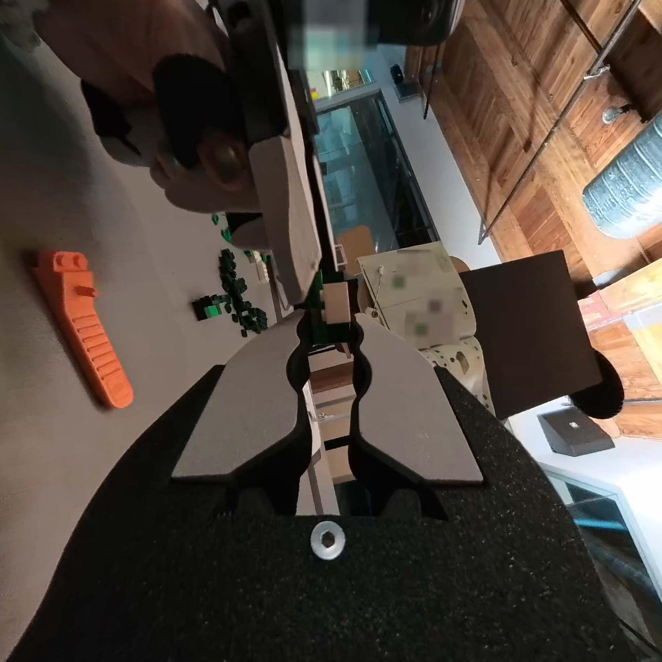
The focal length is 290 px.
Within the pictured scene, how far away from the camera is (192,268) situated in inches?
10.08

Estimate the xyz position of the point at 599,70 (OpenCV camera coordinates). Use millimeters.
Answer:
(1849, -1797, 2064)

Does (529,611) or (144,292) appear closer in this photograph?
(529,611)

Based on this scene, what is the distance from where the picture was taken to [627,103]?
2401 millimetres

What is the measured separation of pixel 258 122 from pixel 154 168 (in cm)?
8.1

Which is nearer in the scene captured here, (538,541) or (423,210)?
(538,541)

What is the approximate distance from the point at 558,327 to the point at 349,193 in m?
4.851

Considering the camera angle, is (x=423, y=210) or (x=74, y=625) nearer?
(x=74, y=625)

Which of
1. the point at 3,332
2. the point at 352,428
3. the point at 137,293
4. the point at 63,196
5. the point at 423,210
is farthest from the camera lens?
the point at 423,210

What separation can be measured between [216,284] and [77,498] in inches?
8.58

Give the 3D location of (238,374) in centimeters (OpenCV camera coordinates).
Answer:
(-2.8, 1.3, 9.0)

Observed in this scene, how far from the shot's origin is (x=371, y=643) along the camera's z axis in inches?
1.51

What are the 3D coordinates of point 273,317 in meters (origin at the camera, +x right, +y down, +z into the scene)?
(-0.098, -0.022, 0.491)

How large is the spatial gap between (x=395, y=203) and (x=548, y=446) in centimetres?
389.3

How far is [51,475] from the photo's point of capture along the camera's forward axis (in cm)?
10.4

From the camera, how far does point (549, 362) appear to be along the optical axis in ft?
1.886

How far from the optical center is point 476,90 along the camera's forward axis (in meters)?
4.180

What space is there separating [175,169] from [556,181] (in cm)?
377.8

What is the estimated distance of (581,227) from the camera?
270.5 cm

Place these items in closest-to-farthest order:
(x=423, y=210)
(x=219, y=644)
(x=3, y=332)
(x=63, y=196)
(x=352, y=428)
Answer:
1. (x=219, y=644)
2. (x=352, y=428)
3. (x=3, y=332)
4. (x=63, y=196)
5. (x=423, y=210)

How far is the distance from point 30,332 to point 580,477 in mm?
3663

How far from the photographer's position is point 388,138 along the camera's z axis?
16.227 feet

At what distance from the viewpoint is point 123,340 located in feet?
0.510
